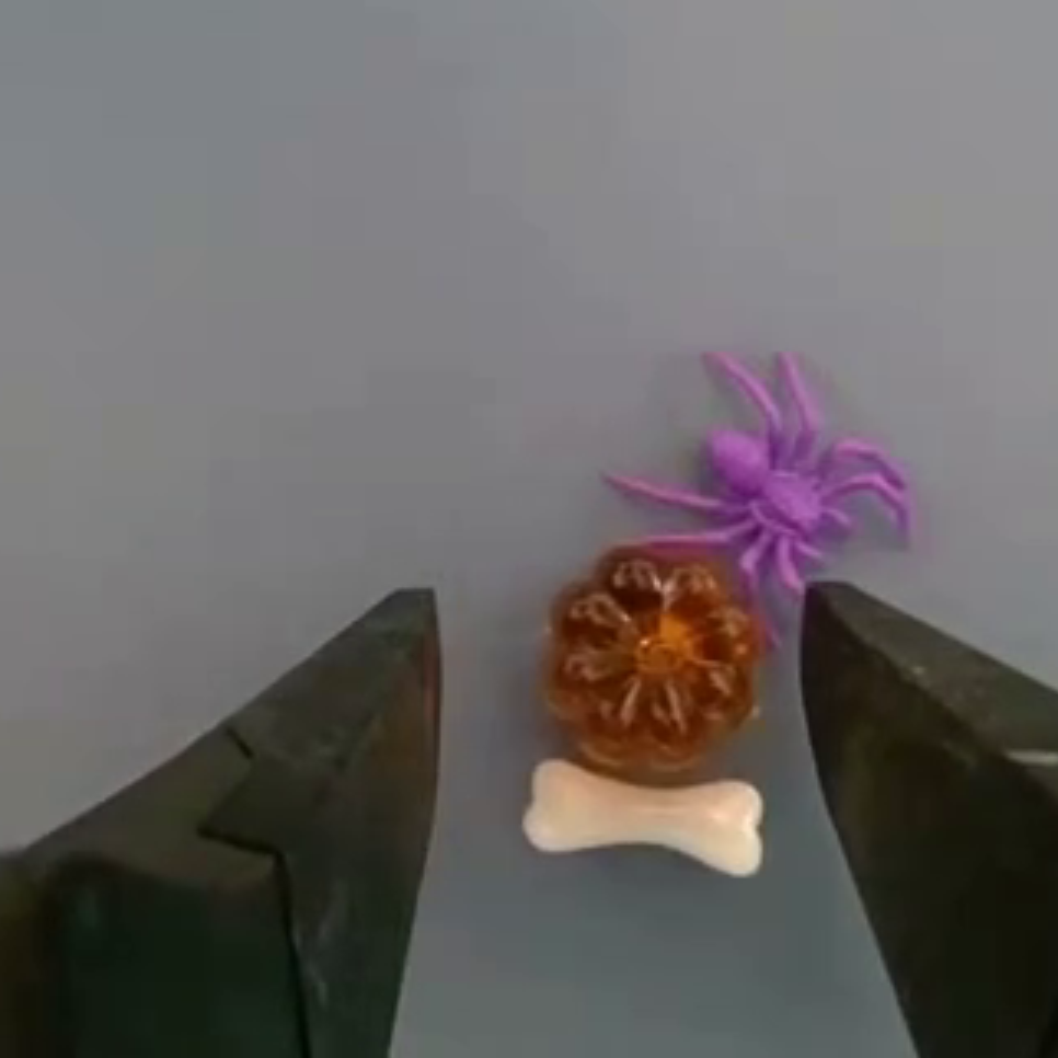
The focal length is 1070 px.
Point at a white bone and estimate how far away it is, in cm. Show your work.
Position in the image: (593, 813)
Edge pixels: (532, 803), (757, 831)
Size in the image = sqrt((757 - 532)^2 + (831 - 803)^2) = 227 px
Actual size ≈ 2.3 cm
Depth = focal length * actual size / size in the image = 1070 * 2.3 / 227 = 10.8 cm
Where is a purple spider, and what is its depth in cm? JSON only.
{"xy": [780, 474], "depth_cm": 11.9}
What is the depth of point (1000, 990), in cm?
7.1
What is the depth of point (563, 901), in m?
0.113
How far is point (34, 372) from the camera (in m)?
0.122
